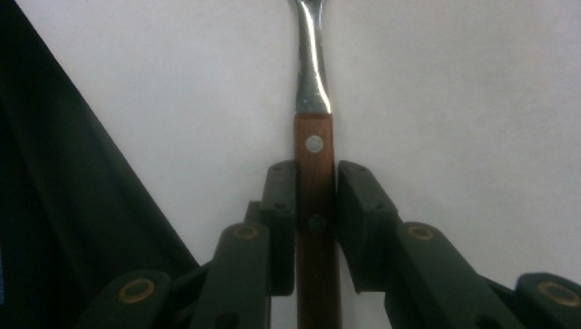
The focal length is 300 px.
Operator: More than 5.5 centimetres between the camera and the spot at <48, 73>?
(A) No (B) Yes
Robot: B
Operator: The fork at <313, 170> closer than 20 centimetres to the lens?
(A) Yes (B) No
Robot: A
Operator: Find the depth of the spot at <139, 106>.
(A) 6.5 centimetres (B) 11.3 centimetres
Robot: B
